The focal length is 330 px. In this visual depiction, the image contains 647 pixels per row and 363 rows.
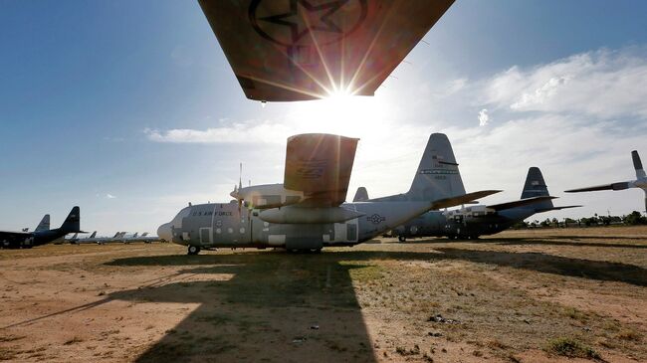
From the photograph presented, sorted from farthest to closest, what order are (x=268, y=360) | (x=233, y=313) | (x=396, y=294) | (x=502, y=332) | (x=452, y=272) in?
(x=452, y=272) → (x=396, y=294) → (x=233, y=313) → (x=502, y=332) → (x=268, y=360)

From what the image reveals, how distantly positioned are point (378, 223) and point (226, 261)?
34.1 feet

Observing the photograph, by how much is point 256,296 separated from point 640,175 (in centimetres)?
3088

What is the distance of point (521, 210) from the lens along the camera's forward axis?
123ft

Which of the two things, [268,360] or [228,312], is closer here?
[268,360]

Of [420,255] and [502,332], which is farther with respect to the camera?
[420,255]

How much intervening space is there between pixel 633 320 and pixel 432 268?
27.6ft

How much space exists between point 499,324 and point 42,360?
25.7 feet

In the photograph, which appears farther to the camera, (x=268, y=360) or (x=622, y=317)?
(x=622, y=317)

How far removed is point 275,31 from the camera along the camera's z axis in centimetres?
542

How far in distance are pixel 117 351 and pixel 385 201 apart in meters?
21.6

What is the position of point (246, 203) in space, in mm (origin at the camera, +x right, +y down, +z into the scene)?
(-4297, 1220, 18500)

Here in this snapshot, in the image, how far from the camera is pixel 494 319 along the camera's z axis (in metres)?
6.93

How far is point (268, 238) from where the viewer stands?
22516 millimetres

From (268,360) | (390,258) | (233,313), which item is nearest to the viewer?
(268,360)

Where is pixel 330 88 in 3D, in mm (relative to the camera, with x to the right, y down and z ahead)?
(148, -1851, 6570)

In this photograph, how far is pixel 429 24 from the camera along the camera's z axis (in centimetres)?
534

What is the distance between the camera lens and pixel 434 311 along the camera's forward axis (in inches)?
300

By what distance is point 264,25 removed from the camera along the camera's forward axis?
5301 mm

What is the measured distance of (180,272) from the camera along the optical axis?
14891mm

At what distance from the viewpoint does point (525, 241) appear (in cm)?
3141

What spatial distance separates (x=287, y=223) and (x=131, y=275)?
9166mm

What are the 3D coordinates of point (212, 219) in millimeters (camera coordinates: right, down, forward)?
(-7738, 2637, 23156)
